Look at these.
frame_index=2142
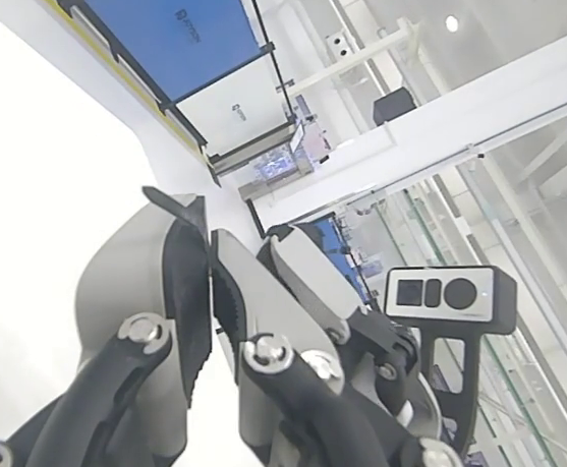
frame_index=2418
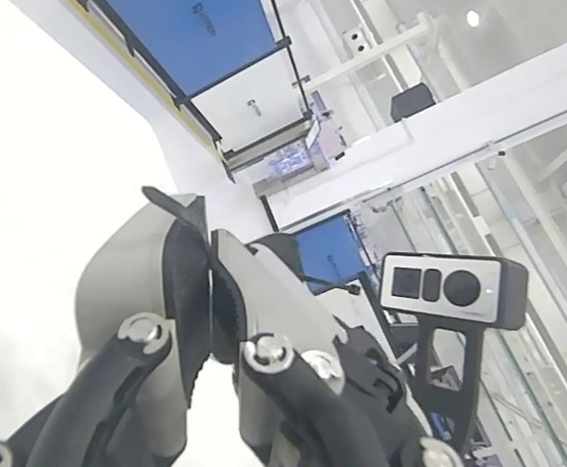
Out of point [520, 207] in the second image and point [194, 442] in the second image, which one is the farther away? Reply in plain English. Point [520, 207] in the second image is the more distant one.
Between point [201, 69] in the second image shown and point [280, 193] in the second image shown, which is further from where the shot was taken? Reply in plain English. Farther: point [280, 193] in the second image shown
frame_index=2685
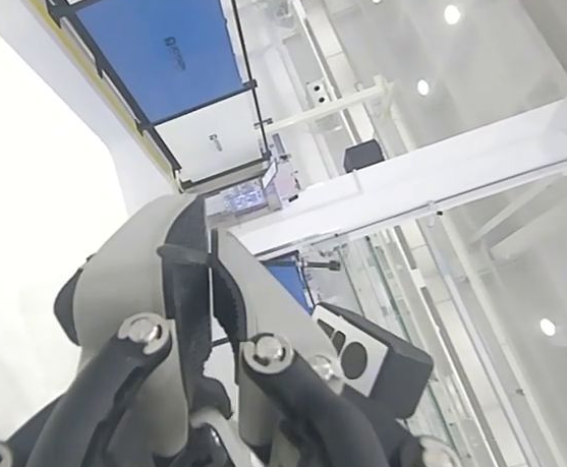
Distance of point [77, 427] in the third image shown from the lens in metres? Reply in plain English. Approximately 0.07 meters.
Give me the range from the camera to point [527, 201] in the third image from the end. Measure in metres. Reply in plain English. Looks like 5.44 meters.
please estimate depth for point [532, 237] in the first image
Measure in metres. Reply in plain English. Roughly 5.28 meters from the viewpoint.
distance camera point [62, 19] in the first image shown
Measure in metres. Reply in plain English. That's 2.21 meters.
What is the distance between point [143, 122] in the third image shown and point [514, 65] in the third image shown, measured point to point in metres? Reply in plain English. Roughly 3.37 meters.
